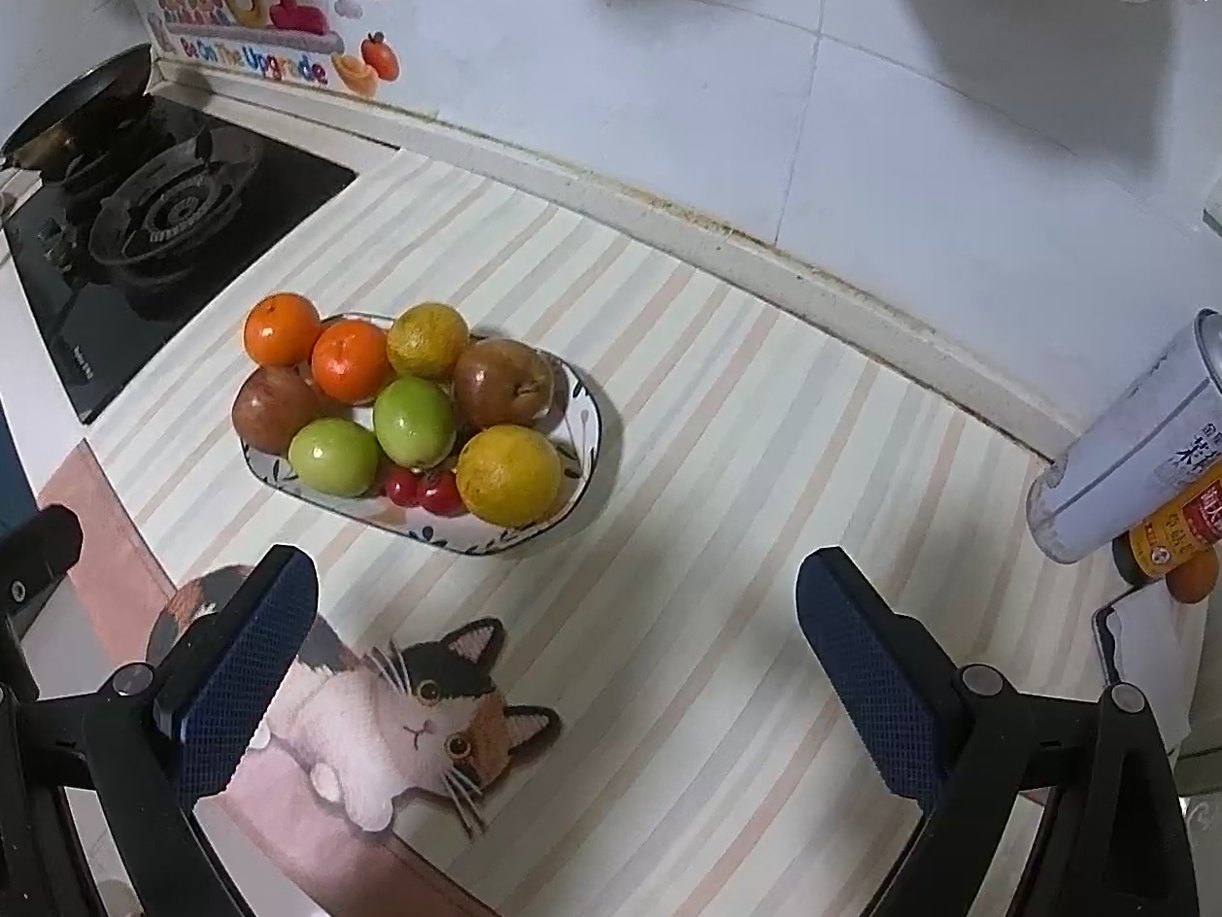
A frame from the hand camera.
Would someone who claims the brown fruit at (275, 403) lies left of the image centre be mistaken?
no
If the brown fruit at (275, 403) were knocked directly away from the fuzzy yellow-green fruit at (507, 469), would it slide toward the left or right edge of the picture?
left
